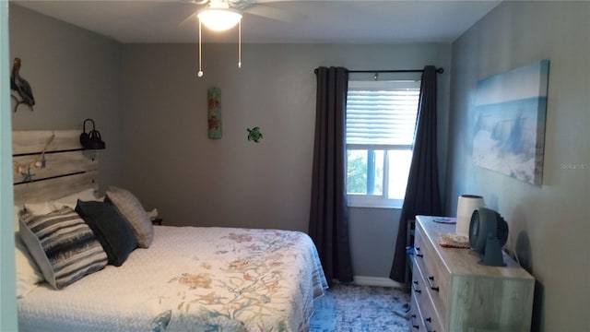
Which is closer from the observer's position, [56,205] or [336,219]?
[56,205]

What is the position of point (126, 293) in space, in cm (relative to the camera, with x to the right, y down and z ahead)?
(-89, 67, 214)

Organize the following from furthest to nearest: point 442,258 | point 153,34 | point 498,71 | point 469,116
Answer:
point 153,34 > point 469,116 > point 498,71 > point 442,258

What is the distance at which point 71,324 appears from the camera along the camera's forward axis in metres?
2.00

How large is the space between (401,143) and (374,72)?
0.73 meters

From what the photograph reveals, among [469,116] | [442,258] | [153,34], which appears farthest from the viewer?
[153,34]

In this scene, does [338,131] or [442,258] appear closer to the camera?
[442,258]

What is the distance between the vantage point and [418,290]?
271 cm

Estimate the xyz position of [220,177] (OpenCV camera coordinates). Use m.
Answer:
(-0.75, 0.12, 4.11)

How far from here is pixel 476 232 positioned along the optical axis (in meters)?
2.10

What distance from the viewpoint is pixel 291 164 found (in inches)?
158

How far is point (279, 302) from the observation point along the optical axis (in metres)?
2.09

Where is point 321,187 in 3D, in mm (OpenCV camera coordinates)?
(250, 206, 3873)

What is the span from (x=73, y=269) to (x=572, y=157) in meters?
2.50

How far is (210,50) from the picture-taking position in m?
4.01

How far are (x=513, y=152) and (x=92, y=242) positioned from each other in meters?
2.46

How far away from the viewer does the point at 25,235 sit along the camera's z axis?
221 cm

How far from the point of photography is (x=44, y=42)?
3.04 meters

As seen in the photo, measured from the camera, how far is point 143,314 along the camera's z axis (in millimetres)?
1996

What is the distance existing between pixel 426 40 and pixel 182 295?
2.97 meters

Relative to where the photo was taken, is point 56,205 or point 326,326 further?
point 326,326

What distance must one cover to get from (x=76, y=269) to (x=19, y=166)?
0.97 m

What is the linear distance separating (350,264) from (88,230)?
7.93 ft
